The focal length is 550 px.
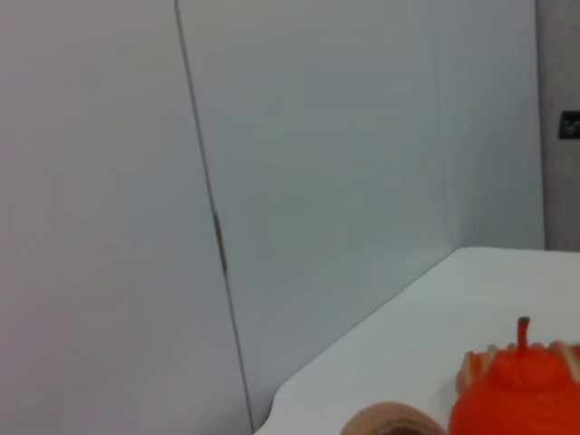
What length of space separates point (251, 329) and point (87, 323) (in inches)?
5.05

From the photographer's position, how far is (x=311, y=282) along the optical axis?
45.5cm

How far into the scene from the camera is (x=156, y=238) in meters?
0.343

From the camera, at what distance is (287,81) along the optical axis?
1.352 feet

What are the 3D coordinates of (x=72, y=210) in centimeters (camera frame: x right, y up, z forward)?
(-11.5, 0.5, 30.3)

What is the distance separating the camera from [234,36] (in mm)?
373

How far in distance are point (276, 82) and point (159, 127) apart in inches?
4.20

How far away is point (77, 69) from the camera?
0.301 metres

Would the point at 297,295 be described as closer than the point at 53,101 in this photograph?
No

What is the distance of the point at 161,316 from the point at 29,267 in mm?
90

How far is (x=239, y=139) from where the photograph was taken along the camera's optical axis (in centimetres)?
38.4

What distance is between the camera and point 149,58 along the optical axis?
1.081 feet

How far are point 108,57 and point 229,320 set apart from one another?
192mm

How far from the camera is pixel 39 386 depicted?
0.300m

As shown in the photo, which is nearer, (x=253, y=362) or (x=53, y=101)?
(x=53, y=101)

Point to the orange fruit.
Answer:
(521, 394)

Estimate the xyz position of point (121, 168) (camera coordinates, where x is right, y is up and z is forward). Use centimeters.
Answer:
(-9.4, 3.0, 32.1)
